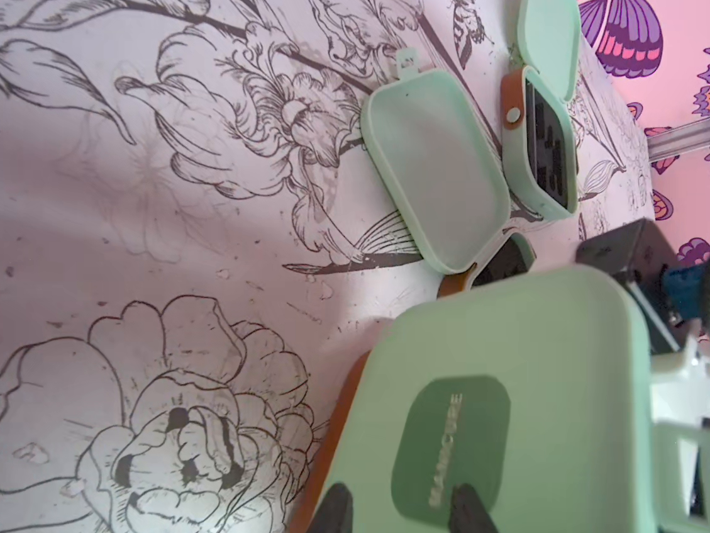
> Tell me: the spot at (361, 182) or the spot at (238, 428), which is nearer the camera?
spot at (238, 428)
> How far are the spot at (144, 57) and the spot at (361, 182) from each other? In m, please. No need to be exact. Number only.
0.10
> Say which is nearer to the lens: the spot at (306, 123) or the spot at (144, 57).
spot at (144, 57)
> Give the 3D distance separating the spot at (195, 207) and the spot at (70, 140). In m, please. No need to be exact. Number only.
0.04
